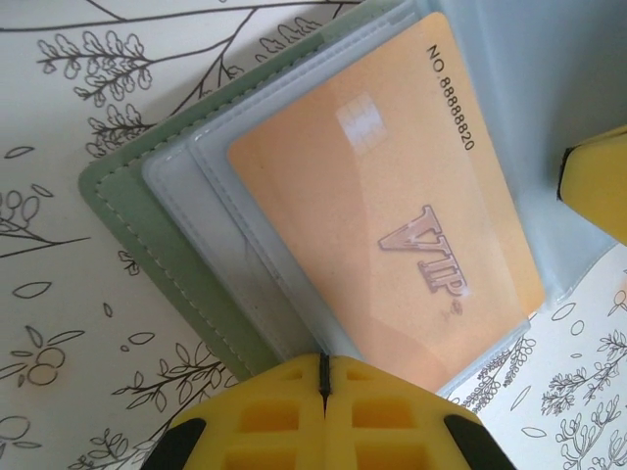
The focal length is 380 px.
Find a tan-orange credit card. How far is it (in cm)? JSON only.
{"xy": [375, 176], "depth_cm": 8.3}
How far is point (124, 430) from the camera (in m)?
0.088
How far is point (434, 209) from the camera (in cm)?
9.0
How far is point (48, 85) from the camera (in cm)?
7.2
